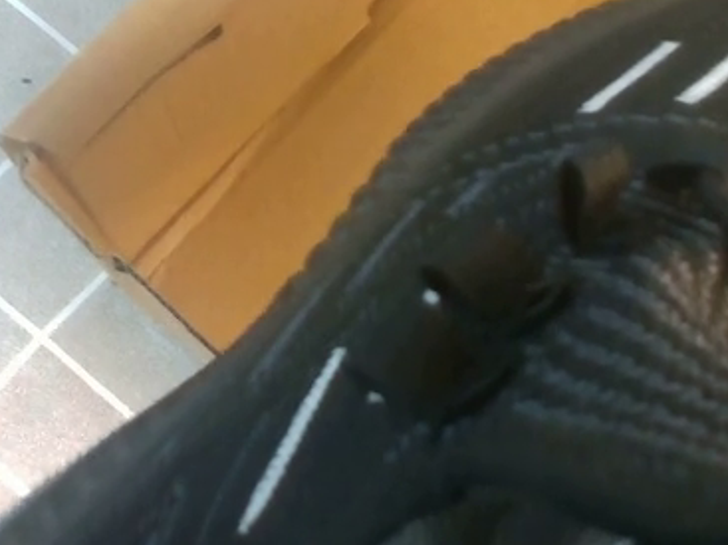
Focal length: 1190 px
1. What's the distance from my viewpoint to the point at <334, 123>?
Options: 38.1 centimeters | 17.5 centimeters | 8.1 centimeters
38.1 centimeters
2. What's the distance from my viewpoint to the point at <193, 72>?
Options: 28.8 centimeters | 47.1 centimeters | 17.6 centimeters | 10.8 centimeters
28.8 centimeters
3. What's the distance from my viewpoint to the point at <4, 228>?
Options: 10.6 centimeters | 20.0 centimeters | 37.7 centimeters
37.7 centimeters
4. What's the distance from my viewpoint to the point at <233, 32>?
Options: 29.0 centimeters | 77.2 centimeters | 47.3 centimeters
29.0 centimeters
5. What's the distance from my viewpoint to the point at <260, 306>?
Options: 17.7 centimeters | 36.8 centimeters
36.8 centimeters
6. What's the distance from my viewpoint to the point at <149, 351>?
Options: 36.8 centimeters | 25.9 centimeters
36.8 centimeters
